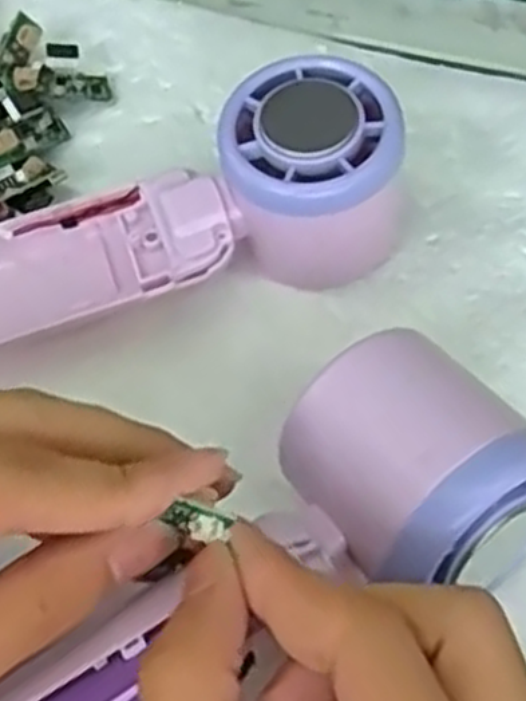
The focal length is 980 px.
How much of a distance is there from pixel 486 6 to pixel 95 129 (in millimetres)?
170

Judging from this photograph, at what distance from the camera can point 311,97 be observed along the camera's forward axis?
291 mm

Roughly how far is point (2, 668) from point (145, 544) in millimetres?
39

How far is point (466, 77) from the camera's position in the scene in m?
0.372

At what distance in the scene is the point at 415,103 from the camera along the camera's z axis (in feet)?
1.191

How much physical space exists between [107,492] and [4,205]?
145mm

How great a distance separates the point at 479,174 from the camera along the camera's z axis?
0.346 metres

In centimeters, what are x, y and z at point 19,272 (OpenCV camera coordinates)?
(-7.8, -2.6, 31.6)

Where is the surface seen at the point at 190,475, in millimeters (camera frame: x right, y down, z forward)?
(-16, 27, 224)

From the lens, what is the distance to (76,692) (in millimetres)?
240

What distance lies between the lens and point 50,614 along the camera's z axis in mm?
221

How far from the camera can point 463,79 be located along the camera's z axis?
371mm

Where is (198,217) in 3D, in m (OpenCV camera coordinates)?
(-0.020, -0.042, 0.303)

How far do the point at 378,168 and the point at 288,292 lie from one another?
0.199ft

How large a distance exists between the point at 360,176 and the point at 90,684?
14.9cm

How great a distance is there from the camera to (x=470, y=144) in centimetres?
35.3

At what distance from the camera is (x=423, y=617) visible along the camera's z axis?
0.204 m

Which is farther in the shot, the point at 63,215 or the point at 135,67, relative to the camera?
the point at 135,67

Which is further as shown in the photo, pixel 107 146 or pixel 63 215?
pixel 107 146

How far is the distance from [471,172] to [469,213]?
0.018 meters
